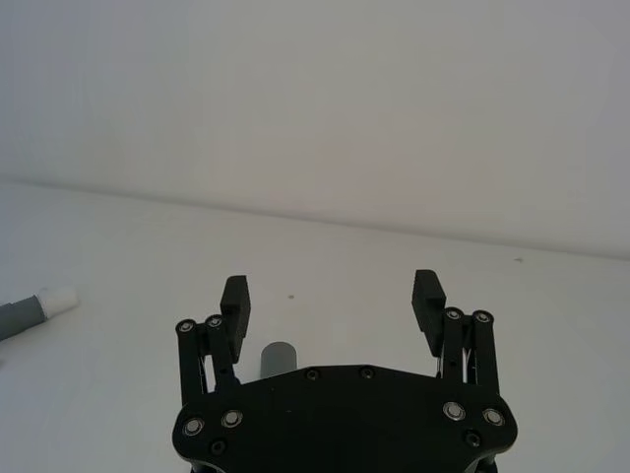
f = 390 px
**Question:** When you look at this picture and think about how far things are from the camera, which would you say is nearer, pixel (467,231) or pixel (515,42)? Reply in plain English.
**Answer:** When pixel (467,231) and pixel (515,42) are compared by distance to the camera, the closer is pixel (515,42).

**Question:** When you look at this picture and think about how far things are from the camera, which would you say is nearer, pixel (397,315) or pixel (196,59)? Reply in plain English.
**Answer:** When pixel (397,315) and pixel (196,59) are compared by distance to the camera, the closer is pixel (397,315).

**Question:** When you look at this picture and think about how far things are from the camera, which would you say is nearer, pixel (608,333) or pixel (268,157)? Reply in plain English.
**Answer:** When pixel (608,333) and pixel (268,157) are compared by distance to the camera, the closer is pixel (608,333).

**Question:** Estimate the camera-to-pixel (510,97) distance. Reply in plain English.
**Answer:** In camera coordinates, pixel (510,97) has a depth of 397 mm.

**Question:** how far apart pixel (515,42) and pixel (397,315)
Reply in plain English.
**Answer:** The real-world distance between pixel (515,42) and pixel (397,315) is approximately 288 mm.

